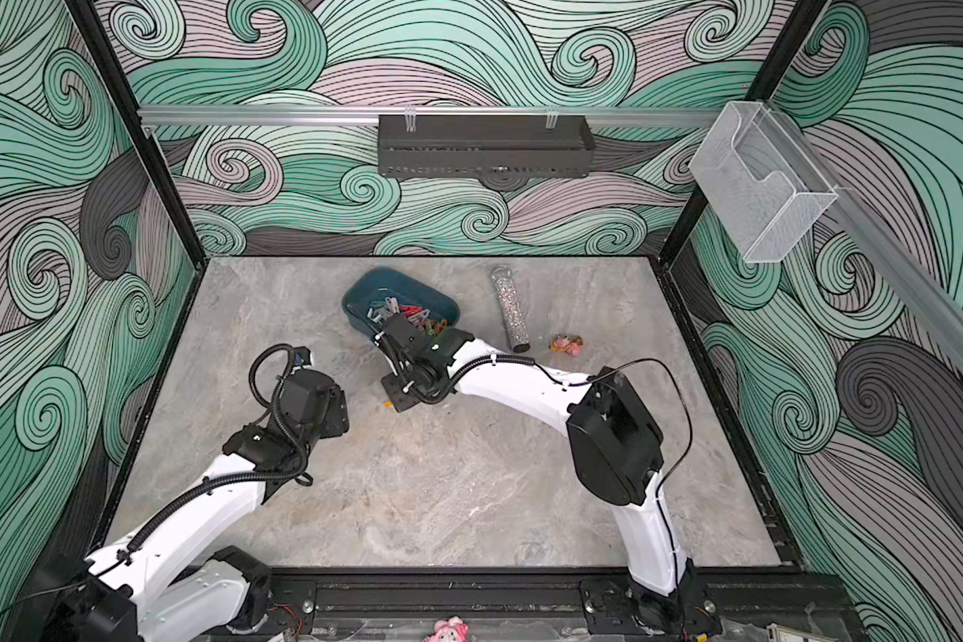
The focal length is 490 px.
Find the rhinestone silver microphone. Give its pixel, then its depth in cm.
(501, 274), 114.4 cm
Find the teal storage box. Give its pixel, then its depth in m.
(365, 287), 1.104 m
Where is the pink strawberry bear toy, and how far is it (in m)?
(572, 344), 1.023 m
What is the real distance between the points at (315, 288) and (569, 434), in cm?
78.7
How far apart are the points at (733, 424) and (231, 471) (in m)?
0.975
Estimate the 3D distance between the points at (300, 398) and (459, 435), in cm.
40.7
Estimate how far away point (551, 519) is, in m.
0.839
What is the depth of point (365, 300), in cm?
113.0
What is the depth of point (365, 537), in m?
0.821
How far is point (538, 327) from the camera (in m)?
1.070
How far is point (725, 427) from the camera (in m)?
0.964
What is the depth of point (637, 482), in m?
0.527
